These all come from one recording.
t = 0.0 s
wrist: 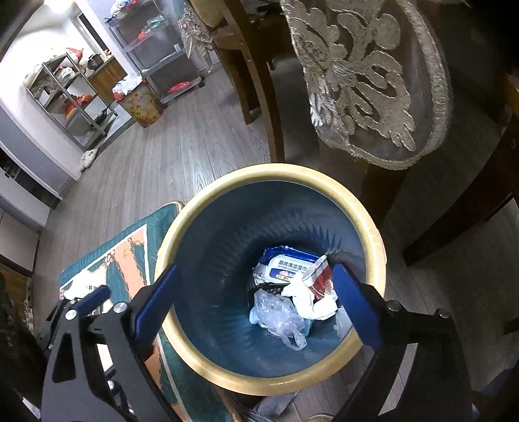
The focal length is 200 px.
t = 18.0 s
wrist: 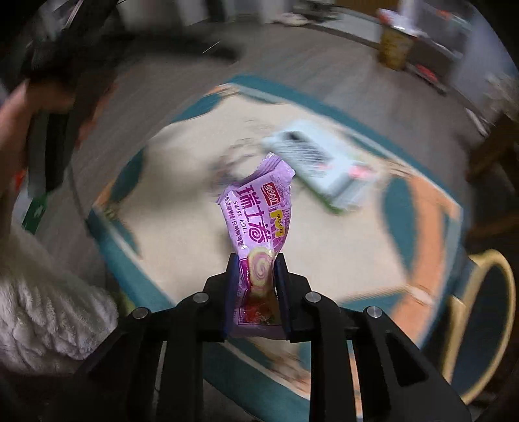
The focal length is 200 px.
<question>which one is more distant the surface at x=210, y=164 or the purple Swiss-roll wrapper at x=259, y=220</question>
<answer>The surface at x=210, y=164</answer>
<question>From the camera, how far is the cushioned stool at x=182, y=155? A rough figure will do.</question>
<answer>11 inches</answer>
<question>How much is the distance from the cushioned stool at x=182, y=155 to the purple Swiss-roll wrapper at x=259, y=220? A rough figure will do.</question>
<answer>8 inches</answer>
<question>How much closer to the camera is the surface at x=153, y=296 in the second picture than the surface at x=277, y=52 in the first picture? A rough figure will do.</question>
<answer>3 inches</answer>
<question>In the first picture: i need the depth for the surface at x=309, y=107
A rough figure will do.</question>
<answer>27 inches</answer>
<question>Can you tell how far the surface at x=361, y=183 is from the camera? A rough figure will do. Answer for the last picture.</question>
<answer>8 inches</answer>
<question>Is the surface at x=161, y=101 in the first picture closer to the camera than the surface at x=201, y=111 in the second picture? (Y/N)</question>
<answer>N</answer>
